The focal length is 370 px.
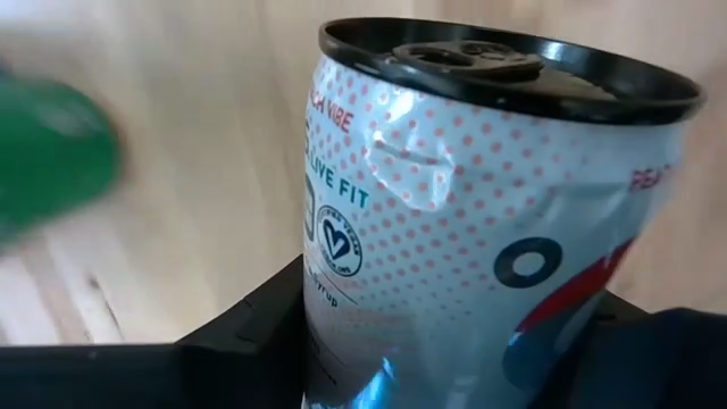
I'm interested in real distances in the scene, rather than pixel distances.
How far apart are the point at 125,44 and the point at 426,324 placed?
211 mm

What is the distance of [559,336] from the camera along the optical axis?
66 mm

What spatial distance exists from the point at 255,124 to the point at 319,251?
0.482ft

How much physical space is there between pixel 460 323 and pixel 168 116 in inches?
7.73

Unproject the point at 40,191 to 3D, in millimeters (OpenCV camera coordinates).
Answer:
(-138, -7, 154)

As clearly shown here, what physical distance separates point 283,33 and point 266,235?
0.364ft

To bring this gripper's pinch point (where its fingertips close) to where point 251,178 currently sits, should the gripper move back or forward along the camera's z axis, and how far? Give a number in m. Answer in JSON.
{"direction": "forward", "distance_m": 0.098}

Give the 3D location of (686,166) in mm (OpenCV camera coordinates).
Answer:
(172, -22, 195)

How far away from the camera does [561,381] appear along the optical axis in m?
0.073

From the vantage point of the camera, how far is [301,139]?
0.655 feet

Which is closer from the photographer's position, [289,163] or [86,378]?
[86,378]

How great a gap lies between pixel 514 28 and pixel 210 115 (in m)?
0.162

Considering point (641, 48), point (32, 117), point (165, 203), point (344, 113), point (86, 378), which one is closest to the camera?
point (86, 378)

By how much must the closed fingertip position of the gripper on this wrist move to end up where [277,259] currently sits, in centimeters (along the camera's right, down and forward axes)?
(-6.3, 1.2, 11.3)

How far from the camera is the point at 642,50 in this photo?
17.8 cm

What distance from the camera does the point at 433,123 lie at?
2.05 inches

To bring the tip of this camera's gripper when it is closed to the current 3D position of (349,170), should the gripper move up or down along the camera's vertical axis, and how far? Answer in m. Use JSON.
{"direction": "up", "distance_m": 0.025}

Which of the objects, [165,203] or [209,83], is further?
[165,203]

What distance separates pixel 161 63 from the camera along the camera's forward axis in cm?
19.1

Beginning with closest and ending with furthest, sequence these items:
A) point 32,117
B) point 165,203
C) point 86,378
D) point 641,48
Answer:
point 86,378
point 32,117
point 641,48
point 165,203

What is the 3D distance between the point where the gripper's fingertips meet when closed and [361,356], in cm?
4.0

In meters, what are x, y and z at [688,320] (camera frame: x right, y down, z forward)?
(0.055, 0.019, 0.062)

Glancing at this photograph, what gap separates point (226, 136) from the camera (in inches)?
7.92

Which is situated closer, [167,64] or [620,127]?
[620,127]

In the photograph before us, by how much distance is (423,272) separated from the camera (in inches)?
2.38

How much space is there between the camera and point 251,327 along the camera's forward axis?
70 millimetres

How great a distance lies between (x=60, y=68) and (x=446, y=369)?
0.240 meters
